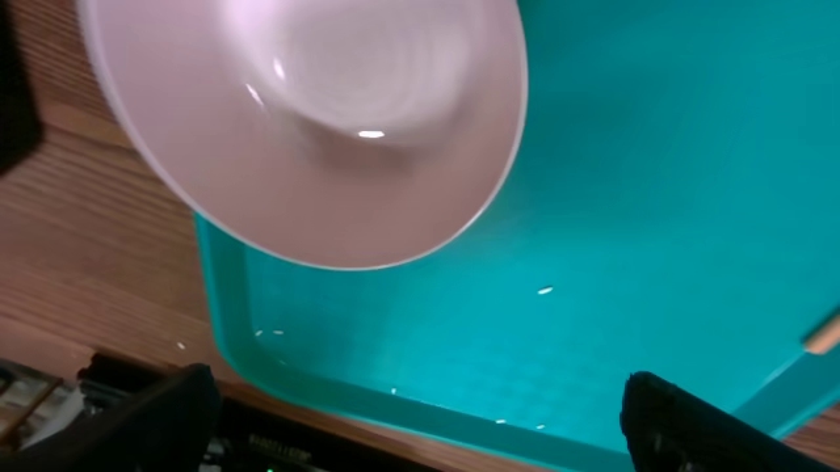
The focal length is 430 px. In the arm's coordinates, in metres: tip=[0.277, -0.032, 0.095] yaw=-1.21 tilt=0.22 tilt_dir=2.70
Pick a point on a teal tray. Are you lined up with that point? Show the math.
Teal tray: at (663, 215)
Where the gripper would land: (443, 257)
Offset right in the picture ≈ 0.081 m
Offset up in the picture ≈ -0.005 m (as if seen from straight overhead; perspective puts the point's pixel above the landing spot)
Picture right, in the arm's axes = (cos(yaw), sin(yaw)) = (cos(-1.21), sin(-1.21)) = (0.353, -0.936)
Picture up, in the arm's axes = (-sin(yaw), cos(yaw)) = (0.936, 0.353)
Move = offset right · picture right + offset up · picture up = 0.081 · (0.353, -0.936) + (-0.005) · (0.936, 0.353) = (0.024, -0.078) m
Target = tip + move = (0.277, -0.032) + (0.024, -0.078) = (0.301, -0.110) m
Distance to move = √(0.024² + (-0.078)²) = 0.082 m
Lined up (within 0.02 m)? 0.082 ≥ 0.02, so no
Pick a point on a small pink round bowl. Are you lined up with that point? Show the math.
Small pink round bowl: at (345, 202)
Where the gripper would land: (443, 257)
Offset right in the picture ≈ -0.039 m
Offset up in the picture ≈ 0.001 m
Picture right, in the arm's axes = (cos(yaw), sin(yaw)) = (cos(-1.21), sin(-1.21)) = (0.353, -0.936)
Picture up, in the arm's axes = (-sin(yaw), cos(yaw)) = (0.936, 0.353)
Move = offset right · picture right + offset up · picture up = -0.039 · (0.353, -0.936) + 0.001 · (0.936, 0.353) = (-0.013, 0.037) m
Target = tip + move = (0.277, -0.032) + (-0.013, 0.037) = (0.264, 0.005) m
Distance to move = √((-0.013)² + 0.037²) = 0.039 m
Lined up (within 0.02 m)? 0.039 ≥ 0.02, so no
